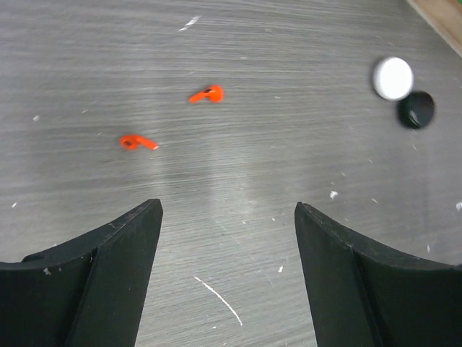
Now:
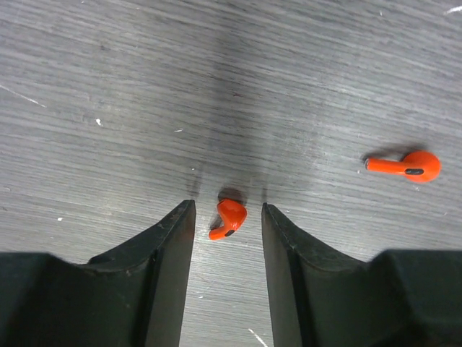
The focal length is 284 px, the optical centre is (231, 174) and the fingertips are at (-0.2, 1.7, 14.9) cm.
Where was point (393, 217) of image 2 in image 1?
[226, 131]
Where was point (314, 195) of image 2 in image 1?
[175, 130]
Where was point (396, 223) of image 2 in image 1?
[230, 134]
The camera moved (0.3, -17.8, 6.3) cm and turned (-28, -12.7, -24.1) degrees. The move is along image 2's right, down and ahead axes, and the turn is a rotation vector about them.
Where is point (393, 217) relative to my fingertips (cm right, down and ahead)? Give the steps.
Match in image 1: (226, 131)
Lens distortion: small
Without the rotation = (226, 131) rotated by (28, 12.7, 24.1) degrees = (353, -19)
Shift in y = -19 - 217 = -236 px
Pixels from centre = -19 - 174 = -193 px
Depth = (focal length · move down - pixels from centre · move ahead) / shift = (284 · (-17.8) - (-193) · 6.3) / (-236) = (-5055.2 - (-1215.9)) / (-236) = -3839.3 / (-236) = 16.3 cm
Right of the camera ≈ 9.5 cm
Down from the camera ≈ 2.5 cm
From the fingertips = (right, down, depth) - fingertips = (9.5, 2.5, 16.3) - (-0.2, 1.7, 14.9) = (9.7, 0.8, 1.4) cm
Is that point where the fingertips would close? no
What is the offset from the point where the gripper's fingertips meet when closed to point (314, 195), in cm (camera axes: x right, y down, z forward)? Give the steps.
Match in image 1: (175, 130)
Lens distortion: small
Without the rotation = (175, 130) rotated by (28, 12.7, 24.1) degrees = (295, -44)
Shift in y = -44 - 195 = -239 px
Pixels from centre = -44 - 174 = -218 px
Depth = (focal length · move down - pixels from centre · move ahead) / shift = (284 · (-17.8) - (-218) · 6.3) / (-239) = (-5055.2 - (-1373.4)) / (-239) = -3681.8 / (-239) = 15.4 cm
Right of the camera = (x - centre x) · depth / focal length = (314 - 231) · 15.4 / 284 = 4.5 cm
Down from the camera = (y - centre y) · depth / focal length = (195 - 174) · 15.4 / 284 = 1.1 cm
From the fingertips = (right, down, depth) - fingertips = (4.5, 1.1, 15.4) - (-0.2, 1.7, 14.9) = (4.7, -0.6, 0.5) cm
Is that point where the fingertips would close? maybe
